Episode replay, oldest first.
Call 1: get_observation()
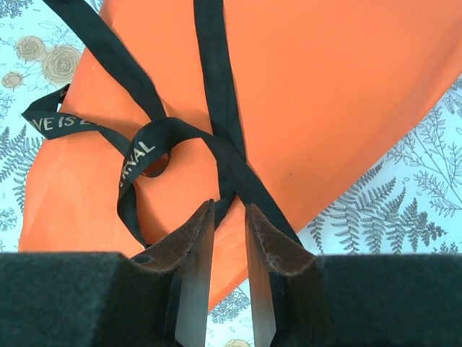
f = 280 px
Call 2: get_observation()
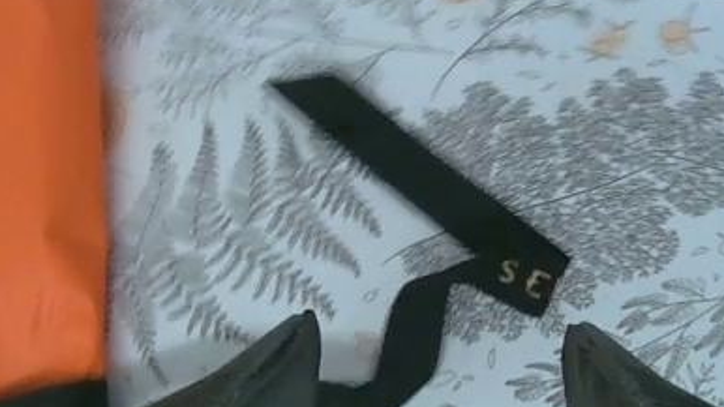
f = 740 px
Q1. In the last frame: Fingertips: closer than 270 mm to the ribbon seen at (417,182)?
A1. Yes

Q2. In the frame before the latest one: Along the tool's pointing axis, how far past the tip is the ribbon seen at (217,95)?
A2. 113 mm

